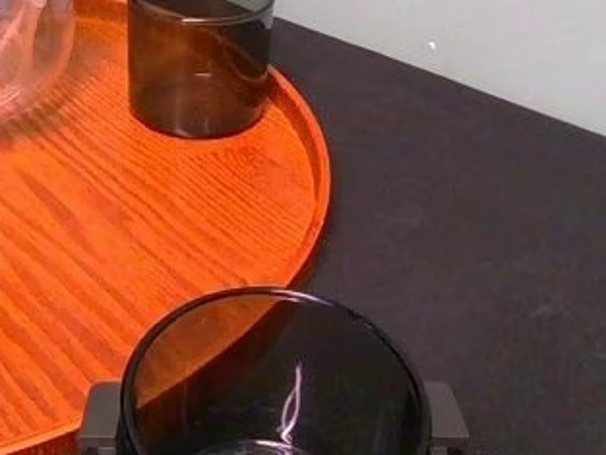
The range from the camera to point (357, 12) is 47.8 centimeters.
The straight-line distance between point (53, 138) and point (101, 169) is 3.5 centimeters.
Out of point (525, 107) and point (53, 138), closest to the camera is point (53, 138).
